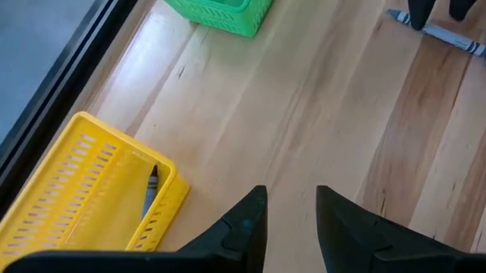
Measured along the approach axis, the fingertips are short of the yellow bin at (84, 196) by 13.1 cm.
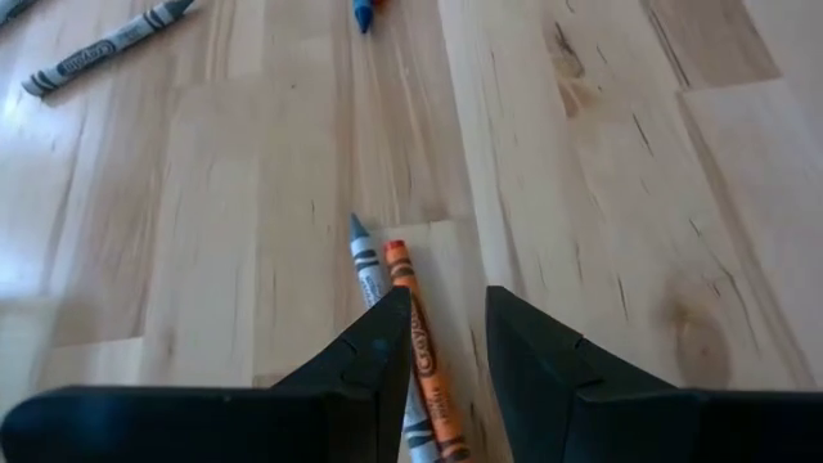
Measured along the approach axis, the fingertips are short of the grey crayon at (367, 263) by 4.3 cm.
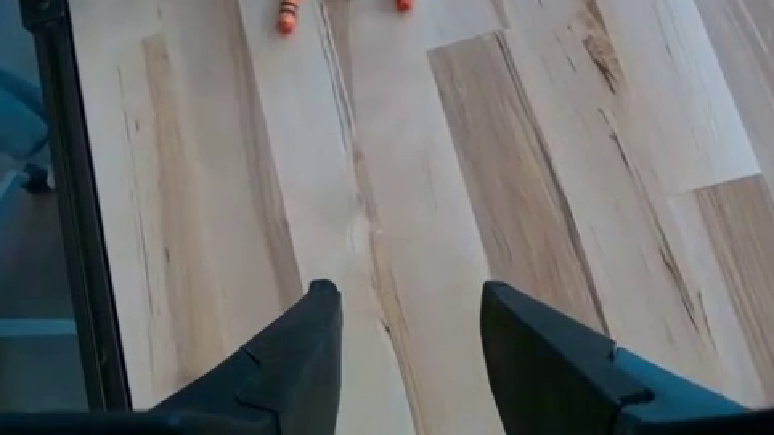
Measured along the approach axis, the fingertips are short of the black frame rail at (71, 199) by 15.9 cm.
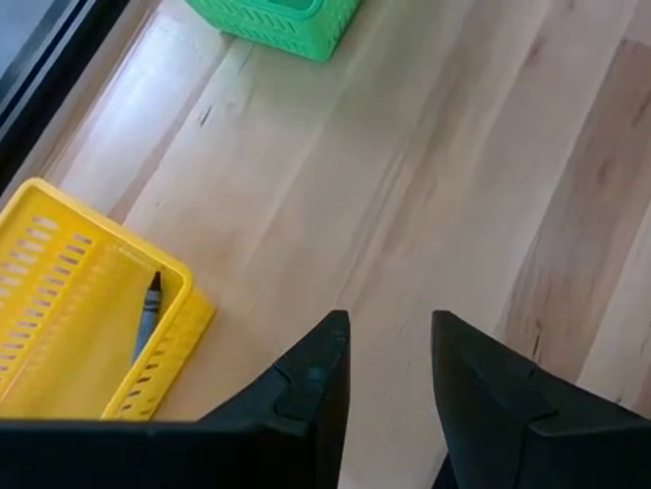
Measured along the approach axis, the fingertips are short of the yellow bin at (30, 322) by 12.9 cm.
